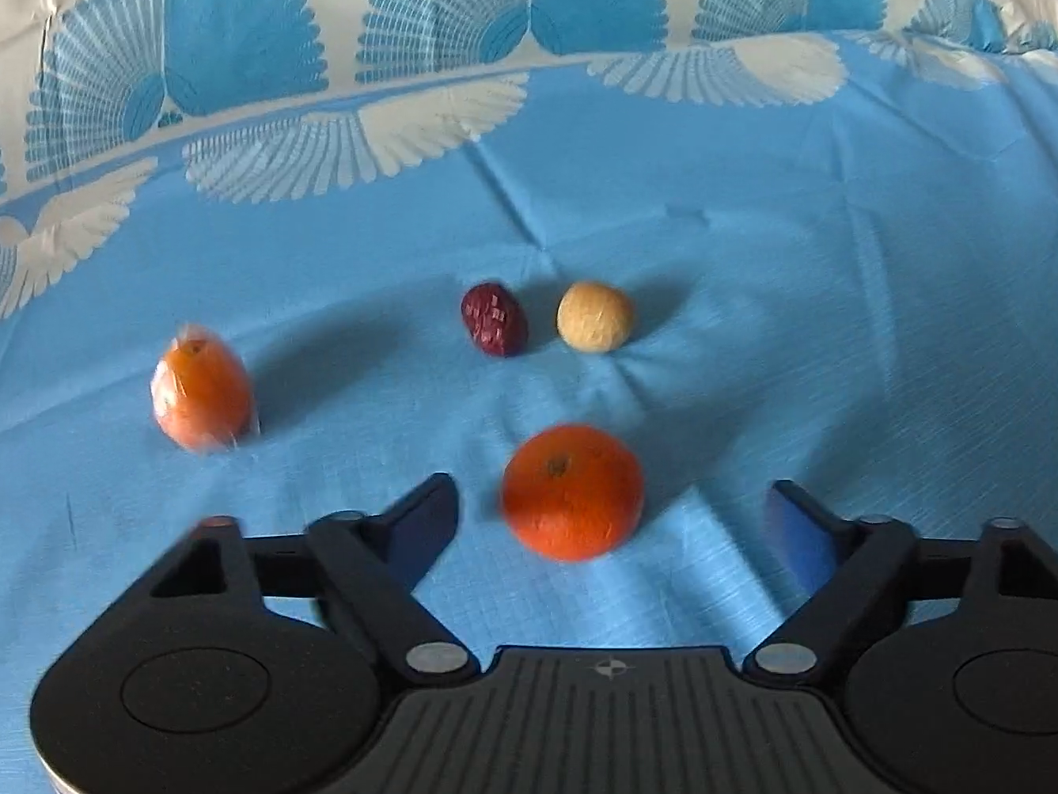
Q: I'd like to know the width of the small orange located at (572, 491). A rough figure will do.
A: It's about 4 cm across.
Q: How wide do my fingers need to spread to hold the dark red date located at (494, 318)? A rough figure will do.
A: Best guess: 2 cm.
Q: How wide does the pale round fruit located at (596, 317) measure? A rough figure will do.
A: Maybe 3 cm.
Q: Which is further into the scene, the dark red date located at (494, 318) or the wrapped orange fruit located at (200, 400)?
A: The more distant is the dark red date.
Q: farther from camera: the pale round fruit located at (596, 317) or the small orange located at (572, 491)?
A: The pale round fruit, by depth.
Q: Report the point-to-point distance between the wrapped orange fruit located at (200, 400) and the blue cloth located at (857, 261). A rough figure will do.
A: Around 26 cm.
